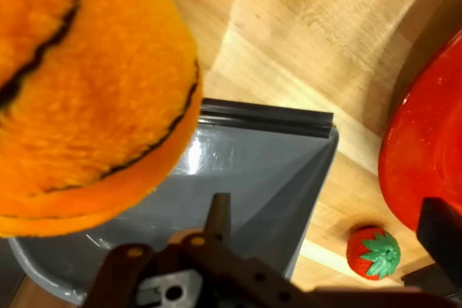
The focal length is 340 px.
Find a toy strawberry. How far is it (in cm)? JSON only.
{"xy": [373, 256], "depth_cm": 28.0}
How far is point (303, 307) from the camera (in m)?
0.08
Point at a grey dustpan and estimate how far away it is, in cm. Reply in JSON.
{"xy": [263, 164], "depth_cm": 24.3}
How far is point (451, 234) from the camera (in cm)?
13.3
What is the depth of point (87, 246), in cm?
31.8
